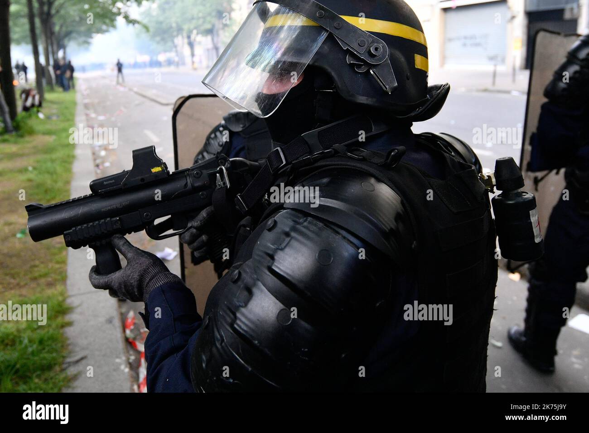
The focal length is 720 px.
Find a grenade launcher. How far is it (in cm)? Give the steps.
Location: (139, 203)
Edges: (31, 238), (257, 165)
Span in the image = sqrt((257 - 31)**2 + (238 - 165)**2) = 237 px
Physical span ~ 51.1 cm
Depth = focal length * physical span / span in the image = 720 * 51.1 / 237 = 155.2 cm
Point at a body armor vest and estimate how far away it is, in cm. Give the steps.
Location: (441, 274)
Edges: (435, 137), (445, 391)
Span in the image = sqrt((445 - 435)**2 + (391 - 137)**2) = 254 px
Physical span ~ 42.6 cm
Depth = focal length * physical span / span in the image = 720 * 42.6 / 254 = 120.8 cm
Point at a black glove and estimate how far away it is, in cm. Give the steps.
Location: (133, 273)
Edges: (89, 276), (176, 276)
Span in the image = 176 - 89 = 87 px
Physical span ~ 17.7 cm
Depth = focal length * physical span / span in the image = 720 * 17.7 / 87 = 146.5 cm
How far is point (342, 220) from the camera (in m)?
1.098
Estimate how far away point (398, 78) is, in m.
1.302
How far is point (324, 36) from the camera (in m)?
1.301
